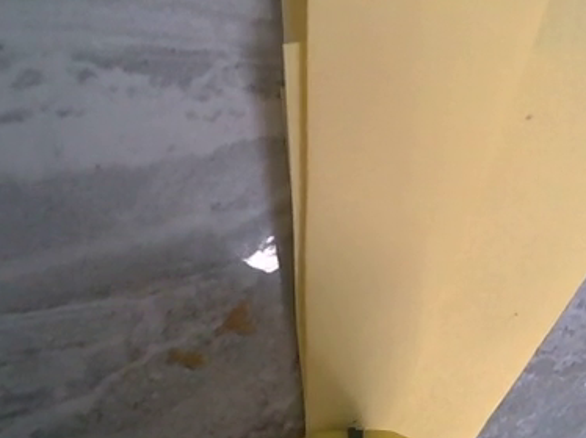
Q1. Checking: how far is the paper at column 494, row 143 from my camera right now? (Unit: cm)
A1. Roughly 9.0 cm.

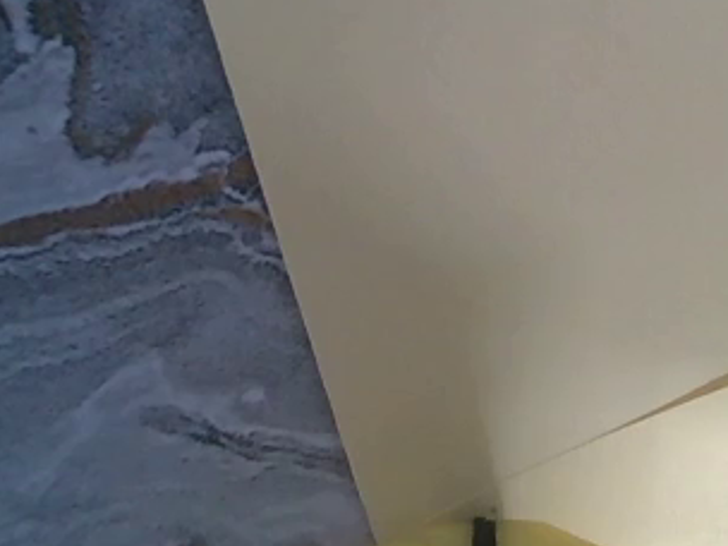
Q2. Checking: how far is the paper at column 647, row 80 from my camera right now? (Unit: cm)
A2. Roughly 8.2 cm.

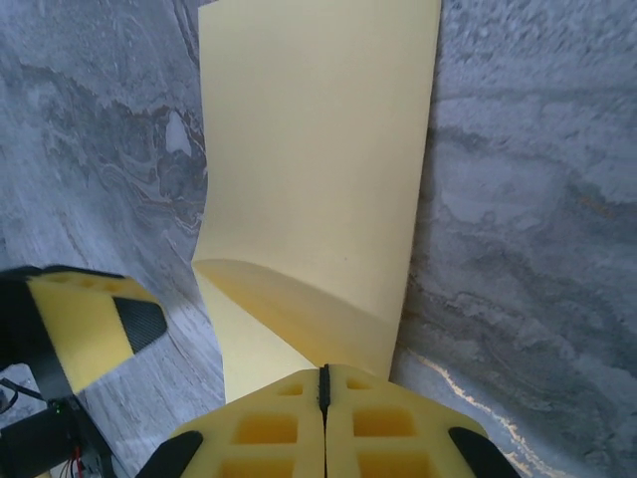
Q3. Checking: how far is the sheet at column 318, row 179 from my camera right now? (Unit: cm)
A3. Roughly 11.4 cm.

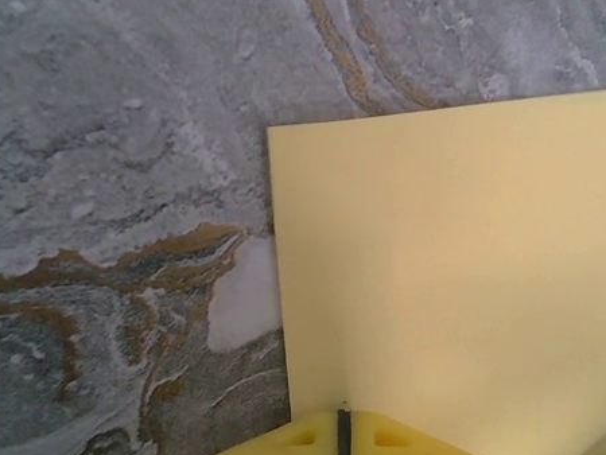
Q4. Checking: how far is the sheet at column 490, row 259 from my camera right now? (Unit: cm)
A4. Roughly 9.9 cm.

